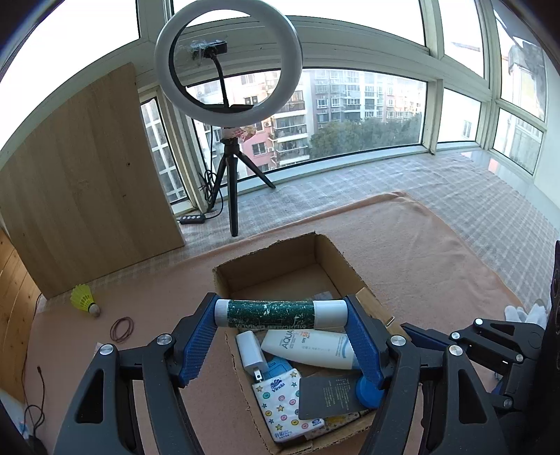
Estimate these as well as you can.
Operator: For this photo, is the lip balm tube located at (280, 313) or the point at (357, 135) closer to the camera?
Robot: The lip balm tube located at (280, 313)
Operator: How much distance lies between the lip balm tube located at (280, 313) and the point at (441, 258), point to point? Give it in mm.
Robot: 371 millimeters
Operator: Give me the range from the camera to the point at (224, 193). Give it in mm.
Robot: 542 millimeters
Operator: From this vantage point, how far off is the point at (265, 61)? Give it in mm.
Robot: 351 millimeters
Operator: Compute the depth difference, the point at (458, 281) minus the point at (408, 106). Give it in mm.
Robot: -311 millimeters
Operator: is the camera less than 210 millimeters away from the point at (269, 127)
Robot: No
